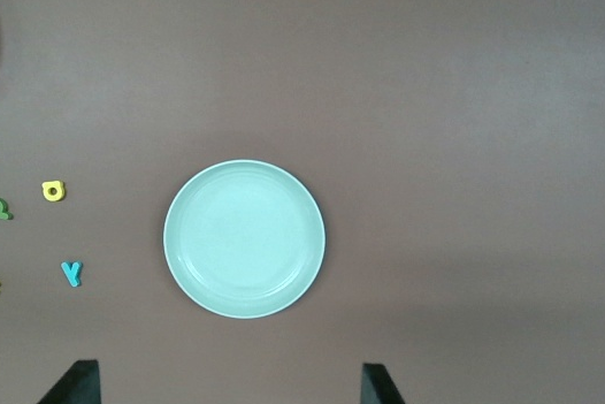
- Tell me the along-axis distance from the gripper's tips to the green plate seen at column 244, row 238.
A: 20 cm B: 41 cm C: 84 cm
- B
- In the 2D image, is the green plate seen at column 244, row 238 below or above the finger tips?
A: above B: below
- A
